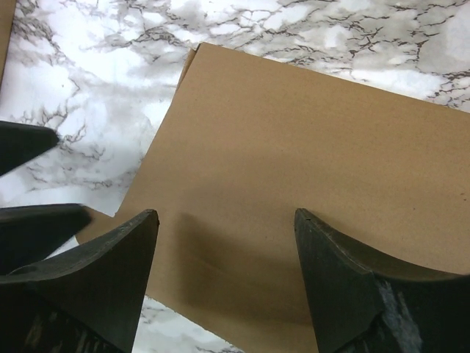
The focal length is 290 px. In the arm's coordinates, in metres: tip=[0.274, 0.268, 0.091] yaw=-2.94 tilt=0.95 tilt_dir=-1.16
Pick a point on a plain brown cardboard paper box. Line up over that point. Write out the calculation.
Plain brown cardboard paper box: pixel (261, 139)
Where the gripper would land: (239, 212)
Offset right in the image: about 0.012 m
Offset up in the image: about 0.045 m
Image right, in the arm's axes = (cos(yaw), sin(yaw)) = (cos(-2.94), sin(-2.94)) = (-0.980, -0.200)
Image up, in the arm's axes = (-sin(yaw), cos(yaw)) = (0.200, -0.980)
Move = offset right * image right + offset up * image up = 0.012 * (-0.980, -0.200) + 0.045 * (0.200, -0.980) = (-0.003, -0.046) m
Target = tip + move = (0.274, 0.268) + (-0.003, -0.046) = (0.271, 0.222) m
Distance to move = sqrt((-0.003)^2 + (-0.046)^2) = 0.046 m
Already lined up (within 0.02 m)? 0.046 >= 0.02, so no
